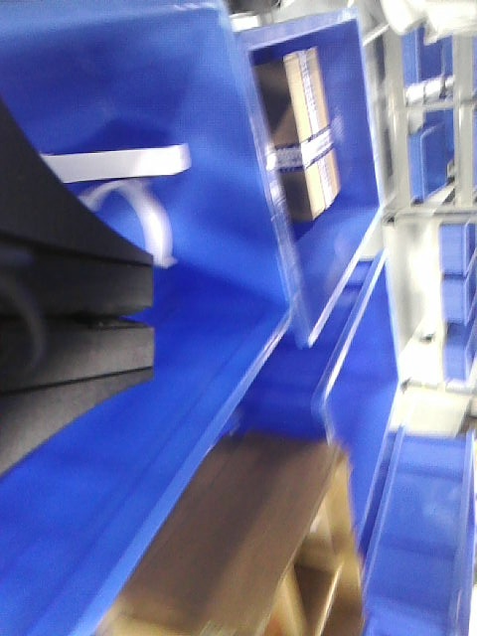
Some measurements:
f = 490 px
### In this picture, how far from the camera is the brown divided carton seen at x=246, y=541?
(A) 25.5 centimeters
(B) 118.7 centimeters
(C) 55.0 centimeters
(C) 55.0 centimeters

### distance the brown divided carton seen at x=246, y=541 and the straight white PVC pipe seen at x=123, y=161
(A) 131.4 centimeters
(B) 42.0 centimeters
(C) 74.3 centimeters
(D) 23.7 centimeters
(B) 42.0 centimeters

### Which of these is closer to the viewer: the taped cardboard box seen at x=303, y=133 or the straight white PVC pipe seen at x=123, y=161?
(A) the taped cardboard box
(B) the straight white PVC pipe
(B) the straight white PVC pipe

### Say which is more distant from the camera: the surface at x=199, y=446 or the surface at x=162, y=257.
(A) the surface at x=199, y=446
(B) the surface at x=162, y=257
(B) the surface at x=162, y=257

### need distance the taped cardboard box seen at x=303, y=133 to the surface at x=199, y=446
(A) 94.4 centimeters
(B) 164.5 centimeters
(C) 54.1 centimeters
(C) 54.1 centimeters

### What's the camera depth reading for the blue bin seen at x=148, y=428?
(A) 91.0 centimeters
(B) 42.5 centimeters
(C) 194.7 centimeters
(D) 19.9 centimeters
(B) 42.5 centimeters

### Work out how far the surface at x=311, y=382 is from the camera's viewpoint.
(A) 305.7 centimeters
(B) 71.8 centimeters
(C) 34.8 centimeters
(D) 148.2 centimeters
(B) 71.8 centimeters

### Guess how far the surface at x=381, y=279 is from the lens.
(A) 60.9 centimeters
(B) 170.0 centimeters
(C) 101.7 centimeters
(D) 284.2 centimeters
(C) 101.7 centimeters

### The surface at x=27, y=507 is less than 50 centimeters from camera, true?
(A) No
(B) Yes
(B) Yes

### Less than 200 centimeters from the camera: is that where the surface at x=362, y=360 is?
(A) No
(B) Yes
(B) Yes

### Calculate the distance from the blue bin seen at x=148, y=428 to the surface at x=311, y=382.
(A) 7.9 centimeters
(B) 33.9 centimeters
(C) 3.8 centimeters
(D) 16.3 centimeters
(B) 33.9 centimeters

